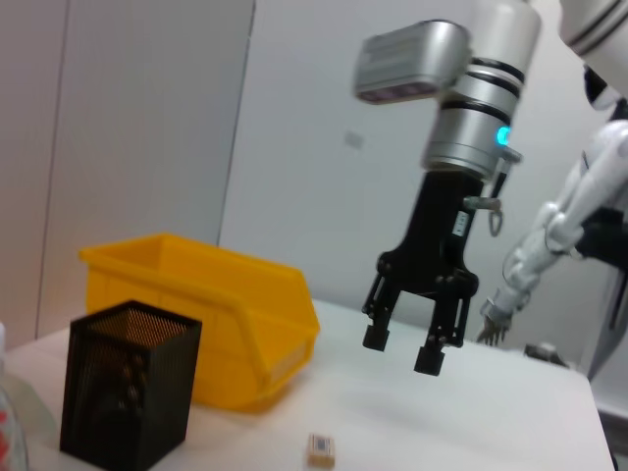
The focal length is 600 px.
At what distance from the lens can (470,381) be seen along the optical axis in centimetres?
73.8

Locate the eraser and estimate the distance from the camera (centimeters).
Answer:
(321,448), 51.0 centimeters

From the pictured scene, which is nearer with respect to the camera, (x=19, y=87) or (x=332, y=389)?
(x=19, y=87)

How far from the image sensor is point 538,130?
2.463 metres

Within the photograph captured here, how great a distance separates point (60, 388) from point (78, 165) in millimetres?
233

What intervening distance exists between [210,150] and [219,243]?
17.9cm

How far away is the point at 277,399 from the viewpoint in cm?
60.9

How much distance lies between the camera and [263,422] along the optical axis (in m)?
0.561

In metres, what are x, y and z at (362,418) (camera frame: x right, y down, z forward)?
(0.055, 0.181, 0.600)

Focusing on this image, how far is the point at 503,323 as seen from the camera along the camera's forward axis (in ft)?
6.635

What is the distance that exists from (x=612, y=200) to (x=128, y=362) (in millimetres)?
1824

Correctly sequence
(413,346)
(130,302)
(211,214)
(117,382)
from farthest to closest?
1. (211,214)
2. (413,346)
3. (130,302)
4. (117,382)

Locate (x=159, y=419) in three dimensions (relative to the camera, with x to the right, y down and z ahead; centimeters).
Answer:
(-11.3, 13.8, 45.8)

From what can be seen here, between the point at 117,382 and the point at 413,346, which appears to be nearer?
the point at 117,382

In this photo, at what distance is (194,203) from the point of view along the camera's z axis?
2.968 feet

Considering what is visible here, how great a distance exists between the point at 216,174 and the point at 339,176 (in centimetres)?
19.5

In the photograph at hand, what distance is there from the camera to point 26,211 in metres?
0.592

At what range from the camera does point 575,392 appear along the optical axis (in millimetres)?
762
